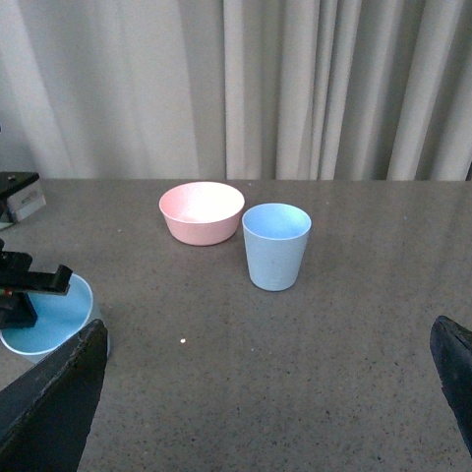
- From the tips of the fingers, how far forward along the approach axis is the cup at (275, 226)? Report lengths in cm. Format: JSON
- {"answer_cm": 35.5}
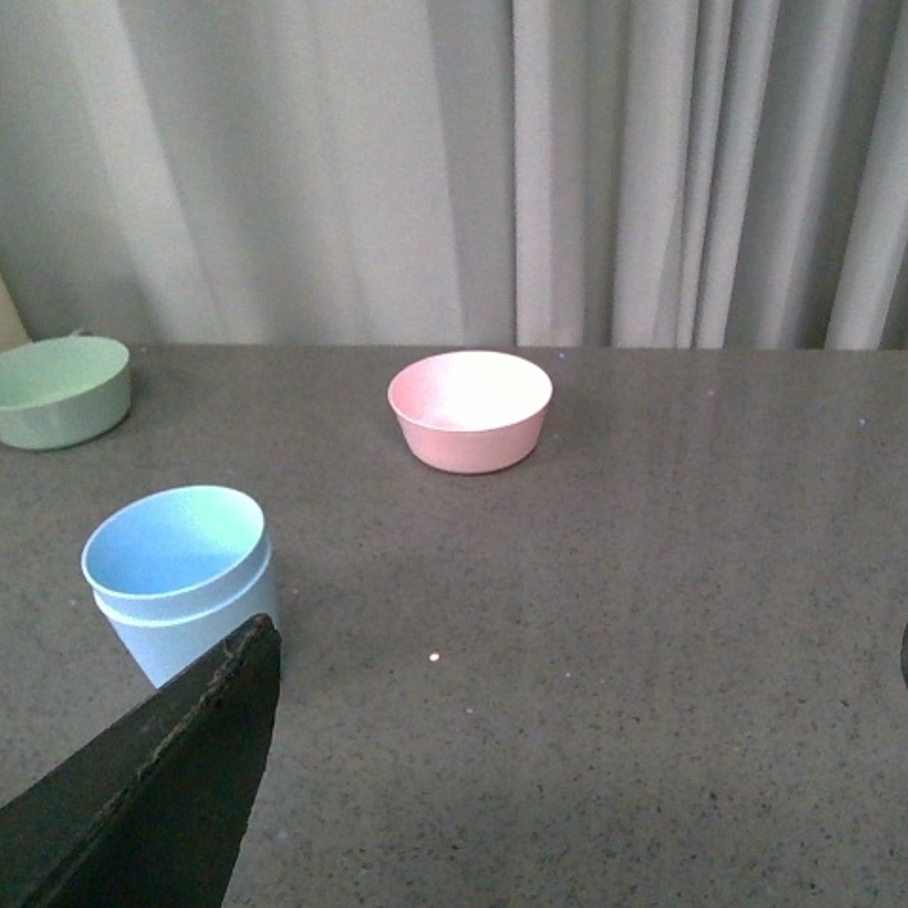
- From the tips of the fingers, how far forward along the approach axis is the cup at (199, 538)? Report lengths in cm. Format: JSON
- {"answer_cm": 23.3}
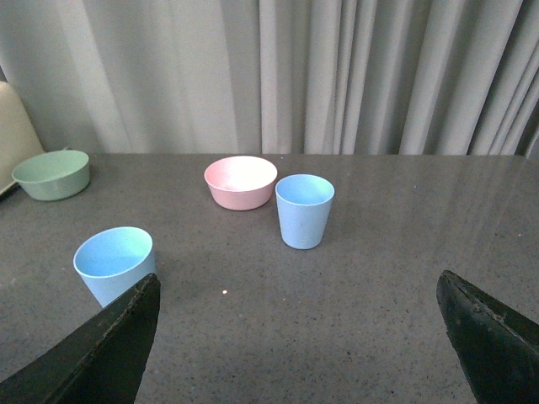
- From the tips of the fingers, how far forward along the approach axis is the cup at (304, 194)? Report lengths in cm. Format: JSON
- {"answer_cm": 35.5}
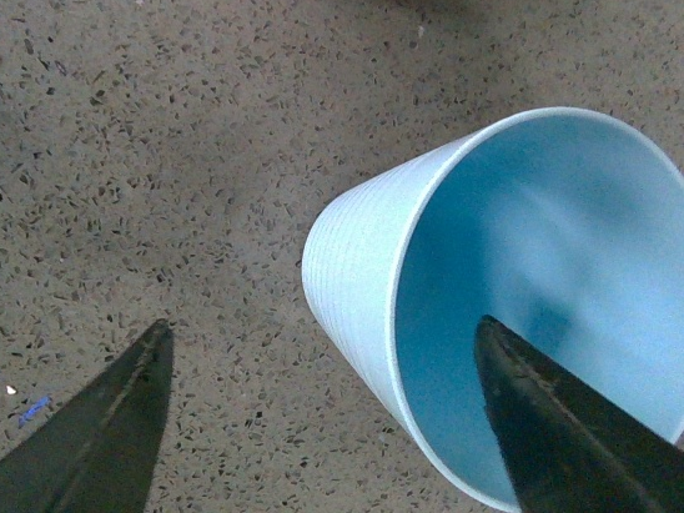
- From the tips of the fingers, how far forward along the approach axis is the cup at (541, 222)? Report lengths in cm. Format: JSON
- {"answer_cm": 4.0}
